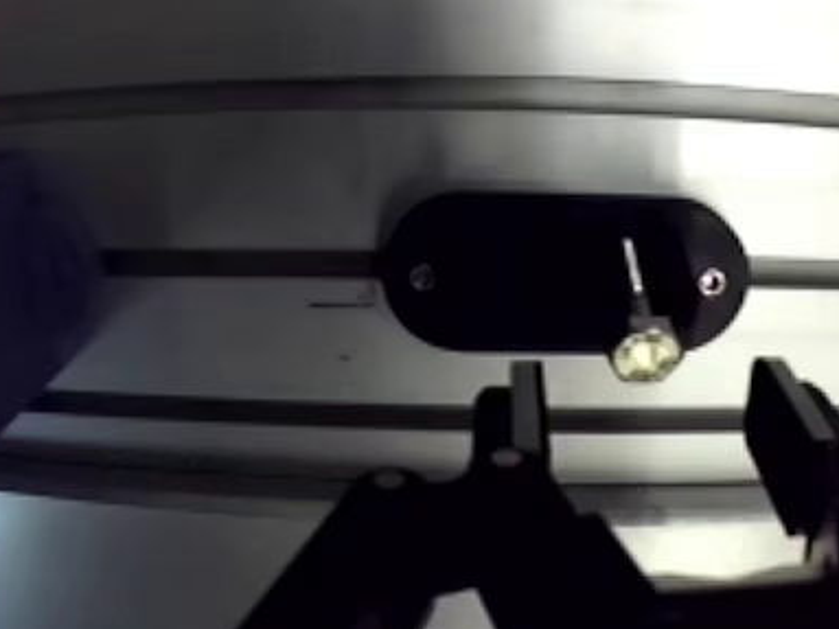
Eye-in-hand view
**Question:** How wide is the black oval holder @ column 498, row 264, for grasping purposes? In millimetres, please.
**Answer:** 43 millimetres.

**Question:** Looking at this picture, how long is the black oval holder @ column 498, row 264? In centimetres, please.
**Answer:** 10.5 centimetres.

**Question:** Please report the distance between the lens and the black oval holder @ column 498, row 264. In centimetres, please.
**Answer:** 22.9 centimetres.

